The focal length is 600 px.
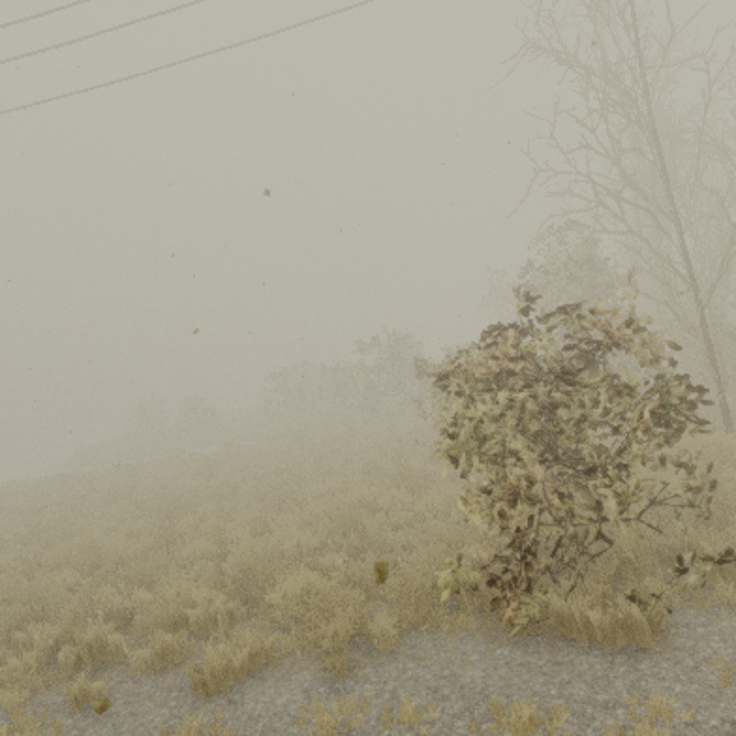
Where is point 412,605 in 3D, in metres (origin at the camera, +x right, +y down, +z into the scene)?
(0.46, 2.58, 6.62)

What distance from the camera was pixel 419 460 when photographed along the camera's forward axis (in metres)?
13.1

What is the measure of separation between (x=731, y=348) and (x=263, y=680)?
48.3 ft

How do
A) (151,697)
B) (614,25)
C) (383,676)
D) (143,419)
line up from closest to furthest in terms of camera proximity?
1. (383,676)
2. (151,697)
3. (614,25)
4. (143,419)

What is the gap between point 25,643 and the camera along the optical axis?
7.77m

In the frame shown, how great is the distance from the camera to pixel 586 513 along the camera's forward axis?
8199 millimetres

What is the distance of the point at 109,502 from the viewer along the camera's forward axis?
53.6 ft

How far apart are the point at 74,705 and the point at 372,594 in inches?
139

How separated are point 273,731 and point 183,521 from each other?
7401mm

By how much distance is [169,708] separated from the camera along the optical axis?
5.78m

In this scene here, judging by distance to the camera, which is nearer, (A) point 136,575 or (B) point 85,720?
(B) point 85,720

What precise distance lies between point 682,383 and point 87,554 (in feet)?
32.7

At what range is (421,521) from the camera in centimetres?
1023

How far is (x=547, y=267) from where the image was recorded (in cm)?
1532

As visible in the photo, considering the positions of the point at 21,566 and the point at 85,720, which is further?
the point at 21,566

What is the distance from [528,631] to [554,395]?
228cm

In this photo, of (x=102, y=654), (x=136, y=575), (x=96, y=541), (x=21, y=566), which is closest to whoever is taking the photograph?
(x=102, y=654)

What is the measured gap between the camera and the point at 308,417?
27.7 metres

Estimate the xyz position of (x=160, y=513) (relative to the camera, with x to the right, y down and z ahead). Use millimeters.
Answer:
(-4774, 3327, 13613)

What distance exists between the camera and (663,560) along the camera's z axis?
7338 millimetres

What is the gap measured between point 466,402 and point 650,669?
2.69m

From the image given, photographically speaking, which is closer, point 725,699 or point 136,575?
point 725,699
